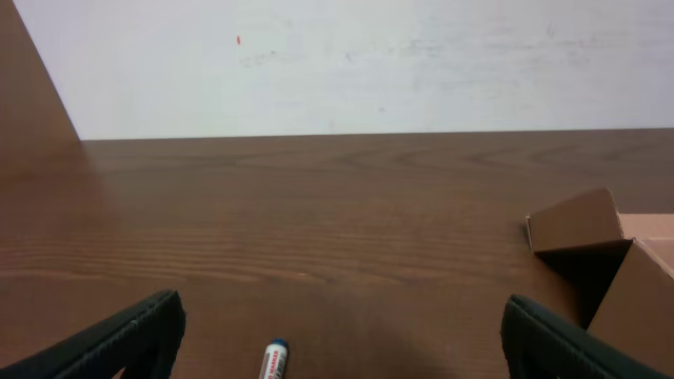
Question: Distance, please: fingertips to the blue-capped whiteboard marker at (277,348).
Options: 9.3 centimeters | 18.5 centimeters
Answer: 18.5 centimeters

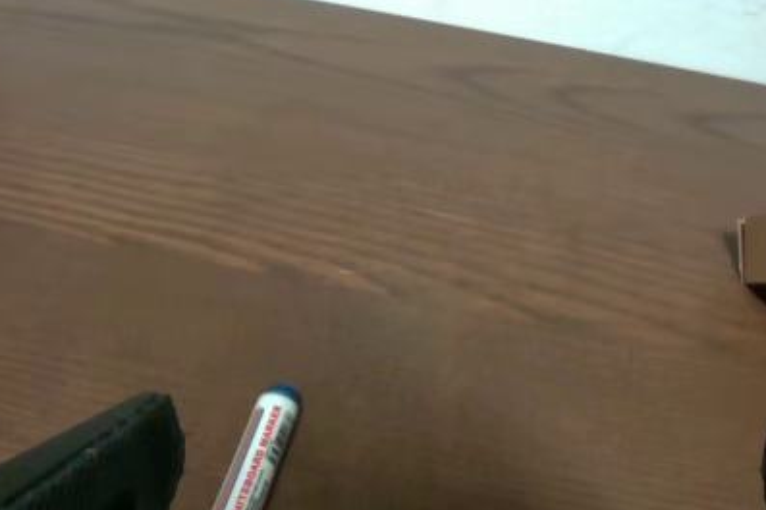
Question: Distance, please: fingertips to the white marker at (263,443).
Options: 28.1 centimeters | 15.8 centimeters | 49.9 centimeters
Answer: 15.8 centimeters

